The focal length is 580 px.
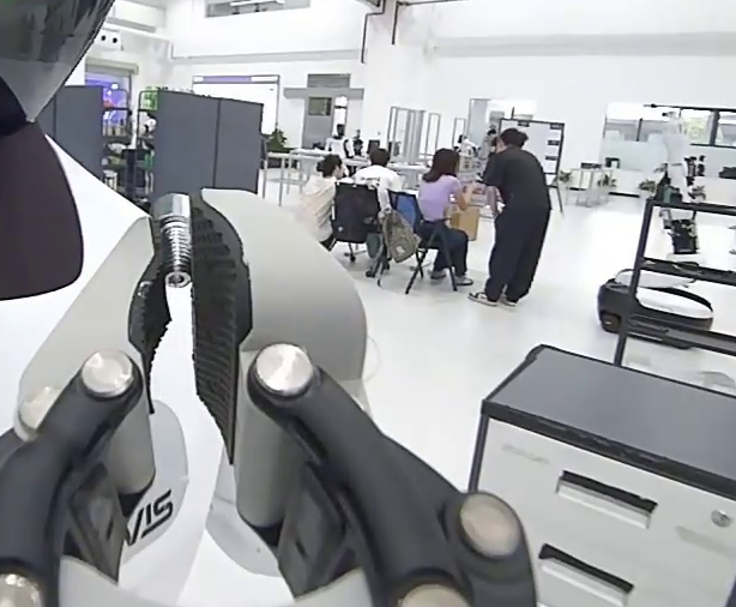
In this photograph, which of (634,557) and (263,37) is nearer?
(634,557)

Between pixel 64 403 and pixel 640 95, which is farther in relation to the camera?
pixel 640 95

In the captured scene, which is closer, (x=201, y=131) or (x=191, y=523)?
(x=191, y=523)

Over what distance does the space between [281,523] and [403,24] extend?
7957mm

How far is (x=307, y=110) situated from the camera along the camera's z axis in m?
6.792

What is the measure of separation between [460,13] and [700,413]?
708.0cm

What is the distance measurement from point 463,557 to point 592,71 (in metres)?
7.485

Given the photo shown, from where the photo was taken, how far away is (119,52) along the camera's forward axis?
5675mm

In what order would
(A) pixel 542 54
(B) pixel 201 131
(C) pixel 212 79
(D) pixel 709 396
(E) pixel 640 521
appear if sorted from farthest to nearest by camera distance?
1. (A) pixel 542 54
2. (C) pixel 212 79
3. (B) pixel 201 131
4. (D) pixel 709 396
5. (E) pixel 640 521

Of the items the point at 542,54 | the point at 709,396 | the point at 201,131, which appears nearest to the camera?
the point at 709,396

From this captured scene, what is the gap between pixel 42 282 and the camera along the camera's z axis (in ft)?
0.751

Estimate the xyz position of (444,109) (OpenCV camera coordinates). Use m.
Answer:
(0.897, -2.373, 7.207)

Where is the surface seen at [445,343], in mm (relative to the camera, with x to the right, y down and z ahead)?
(444, 244, 3873)

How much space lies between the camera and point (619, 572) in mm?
977

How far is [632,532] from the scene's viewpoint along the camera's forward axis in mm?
956

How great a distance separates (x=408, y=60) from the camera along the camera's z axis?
7.208 meters

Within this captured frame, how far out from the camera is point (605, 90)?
21.805ft

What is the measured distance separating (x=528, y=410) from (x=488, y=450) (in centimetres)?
9.5

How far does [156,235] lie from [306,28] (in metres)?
7.329

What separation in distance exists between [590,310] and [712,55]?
347.3cm

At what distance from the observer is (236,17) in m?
6.316

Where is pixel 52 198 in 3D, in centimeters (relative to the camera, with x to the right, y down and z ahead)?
(-15.7, -5.0, 25.8)

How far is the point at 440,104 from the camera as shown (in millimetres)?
7216
